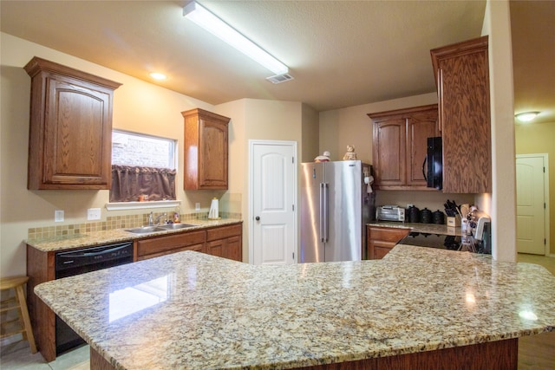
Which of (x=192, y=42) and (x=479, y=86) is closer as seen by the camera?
(x=479, y=86)

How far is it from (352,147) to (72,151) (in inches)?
129

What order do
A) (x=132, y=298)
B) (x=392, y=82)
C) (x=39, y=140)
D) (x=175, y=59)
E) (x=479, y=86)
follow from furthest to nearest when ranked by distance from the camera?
(x=392, y=82) → (x=175, y=59) → (x=39, y=140) → (x=479, y=86) → (x=132, y=298)

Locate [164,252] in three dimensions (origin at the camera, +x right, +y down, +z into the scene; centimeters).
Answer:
(-118, 71, 279)

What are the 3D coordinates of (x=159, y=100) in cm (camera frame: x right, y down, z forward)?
(-152, -108, 343)

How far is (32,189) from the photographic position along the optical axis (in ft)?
7.75

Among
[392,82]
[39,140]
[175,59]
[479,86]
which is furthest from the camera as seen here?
[392,82]

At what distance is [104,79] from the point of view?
100 inches

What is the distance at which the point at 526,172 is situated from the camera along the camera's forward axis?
519cm

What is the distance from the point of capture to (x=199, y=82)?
332cm

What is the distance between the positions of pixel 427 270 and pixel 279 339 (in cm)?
102

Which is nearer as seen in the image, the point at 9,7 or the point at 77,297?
the point at 77,297

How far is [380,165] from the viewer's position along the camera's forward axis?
372cm

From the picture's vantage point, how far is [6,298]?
2248mm

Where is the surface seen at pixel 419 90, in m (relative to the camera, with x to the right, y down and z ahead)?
(1.92, -1.28, 3.62)

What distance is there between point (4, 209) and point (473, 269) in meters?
3.45

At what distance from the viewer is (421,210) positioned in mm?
3732

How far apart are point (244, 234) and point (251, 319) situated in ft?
9.77

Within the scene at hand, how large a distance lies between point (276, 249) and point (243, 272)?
2.60m

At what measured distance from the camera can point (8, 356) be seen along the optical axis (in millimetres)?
2104

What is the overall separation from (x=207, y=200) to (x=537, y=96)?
16.1 feet

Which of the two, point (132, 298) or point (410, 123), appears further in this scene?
point (410, 123)

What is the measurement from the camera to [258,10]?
78.4 inches
